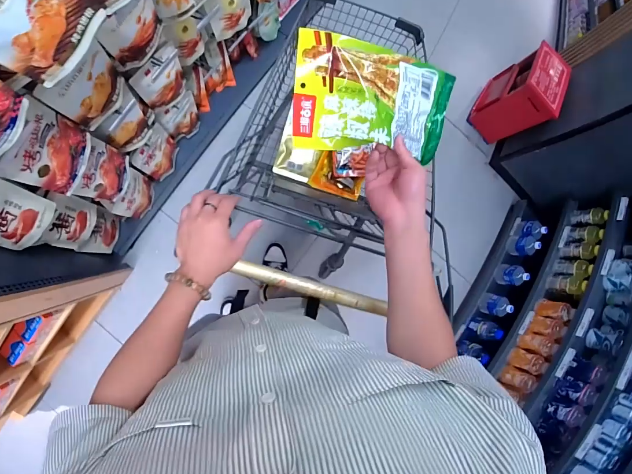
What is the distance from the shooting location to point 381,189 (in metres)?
0.50

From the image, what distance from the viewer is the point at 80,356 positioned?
4.648 feet

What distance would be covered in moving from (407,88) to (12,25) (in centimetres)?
57.1

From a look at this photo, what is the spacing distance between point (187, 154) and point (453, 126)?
138.9 cm

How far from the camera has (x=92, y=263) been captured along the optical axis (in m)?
1.24

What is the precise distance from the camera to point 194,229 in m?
0.49

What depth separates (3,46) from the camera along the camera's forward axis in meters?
0.29

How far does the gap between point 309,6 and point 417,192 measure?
741 millimetres

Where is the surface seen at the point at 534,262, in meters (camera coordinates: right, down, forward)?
(1.038, 0.142, 1.433)

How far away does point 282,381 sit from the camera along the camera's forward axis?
1.175 feet

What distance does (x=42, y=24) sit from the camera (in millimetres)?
315

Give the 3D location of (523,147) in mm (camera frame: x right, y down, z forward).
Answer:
(1069, -388, 1513)

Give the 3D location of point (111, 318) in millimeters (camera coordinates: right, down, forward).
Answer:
(-947, 418, 1463)

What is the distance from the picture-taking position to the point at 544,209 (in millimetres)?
1478

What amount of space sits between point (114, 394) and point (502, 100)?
5.917 ft

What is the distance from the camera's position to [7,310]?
1.744 ft

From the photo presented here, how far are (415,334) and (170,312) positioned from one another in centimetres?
33.6
